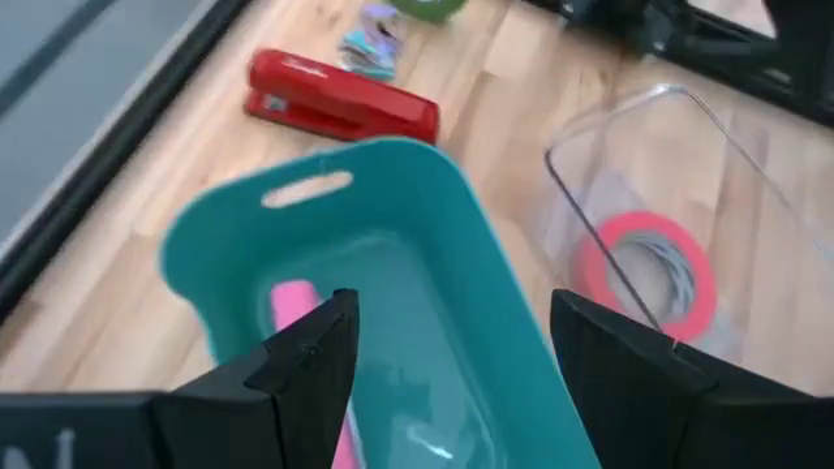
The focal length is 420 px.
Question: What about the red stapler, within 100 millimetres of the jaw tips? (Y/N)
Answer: N

